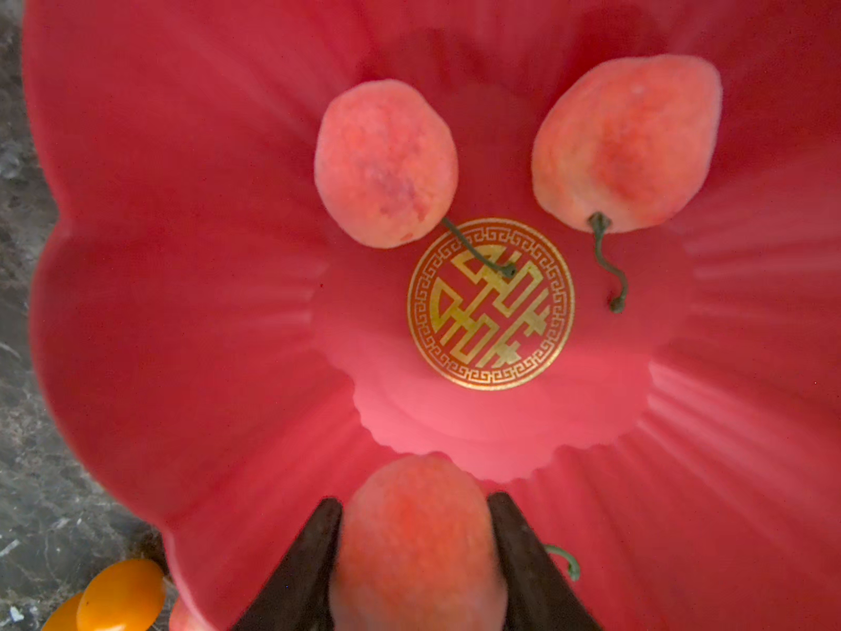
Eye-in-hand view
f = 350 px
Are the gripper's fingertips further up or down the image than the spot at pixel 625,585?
up
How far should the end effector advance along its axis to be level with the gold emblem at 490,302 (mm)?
55 mm
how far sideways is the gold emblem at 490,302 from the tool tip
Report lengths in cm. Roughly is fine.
right: 3 cm
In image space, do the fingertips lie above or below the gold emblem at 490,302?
below
